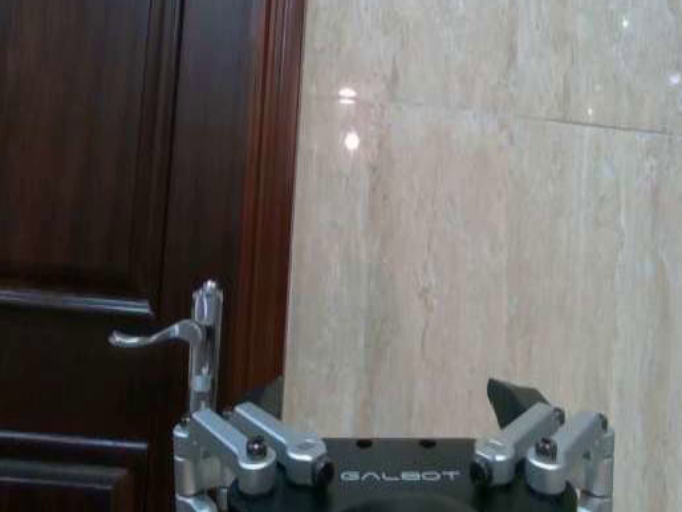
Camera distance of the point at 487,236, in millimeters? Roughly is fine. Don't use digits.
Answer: Four hundred seventy-seven millimetres
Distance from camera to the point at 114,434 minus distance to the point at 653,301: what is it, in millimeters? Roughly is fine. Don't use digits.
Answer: One hundred six millimetres
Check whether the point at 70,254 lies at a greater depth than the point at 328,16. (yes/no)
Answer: Yes
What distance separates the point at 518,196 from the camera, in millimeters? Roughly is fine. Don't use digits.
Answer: Four hundred seventy-eight millimetres
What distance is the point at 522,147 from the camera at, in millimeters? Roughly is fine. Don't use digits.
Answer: Four hundred eighty-one millimetres
